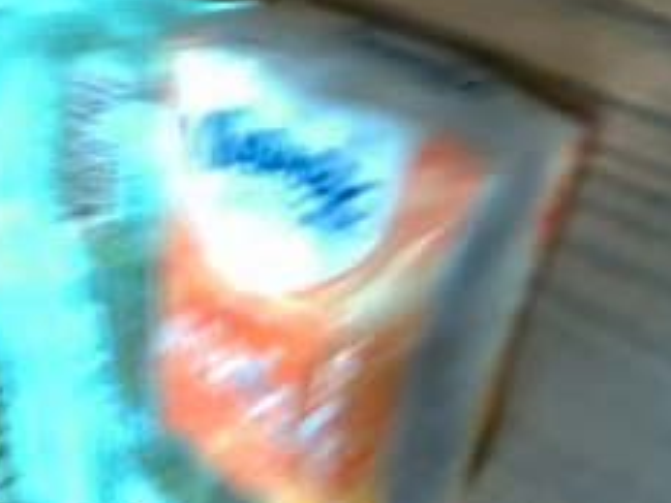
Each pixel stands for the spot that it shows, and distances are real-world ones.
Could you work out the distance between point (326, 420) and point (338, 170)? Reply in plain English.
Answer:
From point (326, 420) to point (338, 170) it is 3.3 centimetres.
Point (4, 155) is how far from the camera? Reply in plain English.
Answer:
The estimated depth of point (4, 155) from the camera is 16.4 centimetres.
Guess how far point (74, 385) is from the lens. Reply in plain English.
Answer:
The distance between the lens and point (74, 385) is 17.1 centimetres.
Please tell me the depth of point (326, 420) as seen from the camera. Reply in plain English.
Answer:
The z-distance from the camera to point (326, 420) is 12.1 centimetres.
